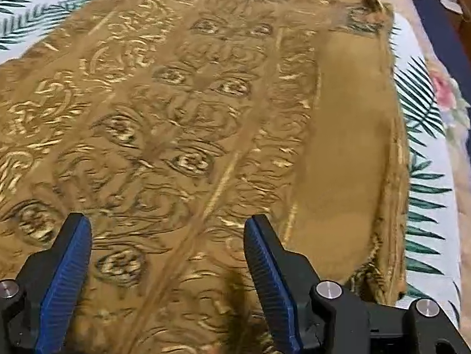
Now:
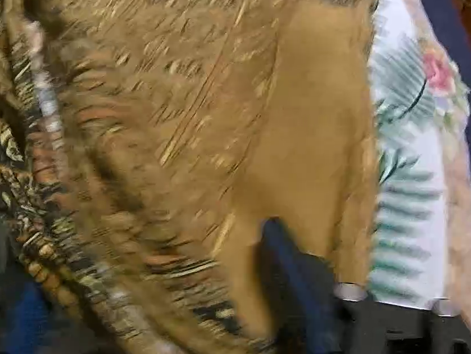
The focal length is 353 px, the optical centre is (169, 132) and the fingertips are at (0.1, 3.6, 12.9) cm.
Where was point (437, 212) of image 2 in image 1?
[449, 218]
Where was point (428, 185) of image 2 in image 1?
[443, 192]
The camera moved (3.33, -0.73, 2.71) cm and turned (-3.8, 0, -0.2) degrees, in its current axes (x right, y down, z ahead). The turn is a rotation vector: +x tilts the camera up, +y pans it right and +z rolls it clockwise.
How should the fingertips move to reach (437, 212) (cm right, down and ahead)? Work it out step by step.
In image 1: (449, 218)
Lens distortion: too large to triangulate
Estimated depth ≈ 13.5 cm
Right of the camera ≈ 13.4 cm
Down from the camera ≈ 4.0 cm
Offset = (right, down, depth) - fingertips = (13.4, 4.0, 13.5) - (0.1, 3.6, 12.9) = (13.3, 0.4, 0.6) cm
Between the fingers? no
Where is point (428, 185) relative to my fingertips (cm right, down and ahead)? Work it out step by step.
In image 1: (443, 192)
Lens distortion: too large to triangulate
Estimated depth ≈ 14.5 cm
Right of the camera ≈ 13.4 cm
Down from the camera ≈ 2.7 cm
Offset = (right, down, depth) - fingertips = (13.4, 2.7, 14.5) - (0.1, 3.6, 12.9) = (13.3, -0.9, 1.6) cm
Between the fingers? no
